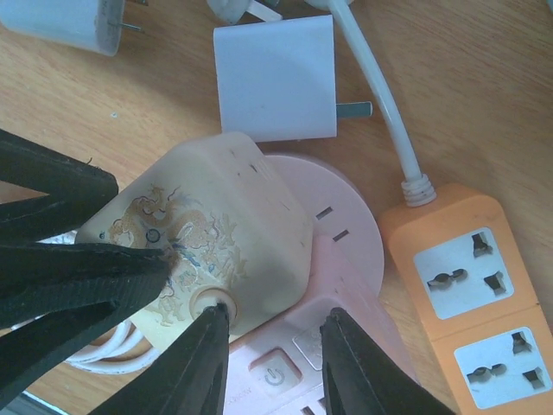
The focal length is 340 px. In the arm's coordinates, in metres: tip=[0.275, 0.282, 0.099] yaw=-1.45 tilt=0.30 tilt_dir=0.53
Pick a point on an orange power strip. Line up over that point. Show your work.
Orange power strip: at (467, 295)
Where the gripper would land: (277, 321)
Gap right in the picture ≈ 0.076 m
Gap up in the picture ≈ -0.014 m, ignoring height (the point only appears above the landing spot because of the viewpoint)
Picture right, in the arm's axes = (cos(yaw), sin(yaw)) = (cos(-1.45), sin(-1.45)) = (0.121, -0.993)
Picture up, in the arm's axes = (-sin(yaw), cos(yaw)) = (0.993, 0.121)
Move = gap right × picture right + gap up × picture up = 0.076 × (0.121, -0.993) + (-0.014) × (0.993, 0.121) = (-0.005, -0.077) m
Target = tip + move = (0.275, 0.282) + (-0.005, -0.077) = (0.270, 0.205) m
Length of the move = √((-0.005)² + (-0.077)²) = 0.077 m
Lined up before the move (within 0.02 m)? 0.077 ≥ 0.02, so no
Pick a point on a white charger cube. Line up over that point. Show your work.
White charger cube: at (275, 78)
Where the gripper would land: (277, 321)
Gap right in the picture ≈ -0.009 m
Gap up in the picture ≈ 0.077 m
Picture right, in the arm's axes = (cos(yaw), sin(yaw)) = (cos(-1.45), sin(-1.45)) = (0.121, -0.993)
Picture up, in the arm's axes = (-sin(yaw), cos(yaw)) = (0.993, 0.121)
Move = gap right × picture right + gap up × picture up = -0.009 × (0.121, -0.993) + 0.077 × (0.993, 0.121) = (0.075, 0.018) m
Target = tip + move = (0.275, 0.282) + (0.075, 0.018) = (0.350, 0.300) m
Length of the move = √(0.075² + 0.018²) = 0.077 m
Lined up before the move (within 0.02 m)? 0.077 ≥ 0.02, so no
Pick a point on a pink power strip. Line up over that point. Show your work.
Pink power strip: at (350, 251)
Where the gripper would land: (277, 321)
Gap right in the picture ≈ 0.026 m
Gap up in the picture ≈ 0.003 m
Picture right, in the arm's axes = (cos(yaw), sin(yaw)) = (cos(-1.45), sin(-1.45)) = (0.121, -0.993)
Picture up, in the arm's axes = (-sin(yaw), cos(yaw)) = (0.993, 0.121)
Move = gap right × picture right + gap up × picture up = 0.026 × (0.121, -0.993) + 0.003 × (0.993, 0.121) = (0.006, -0.025) m
Target = tip + move = (0.275, 0.282) + (0.006, -0.025) = (0.281, 0.257) m
Length of the move = √(0.006² + (-0.025)²) = 0.026 m
Lined up before the move (within 0.02 m)? 0.026 ≥ 0.02, so no
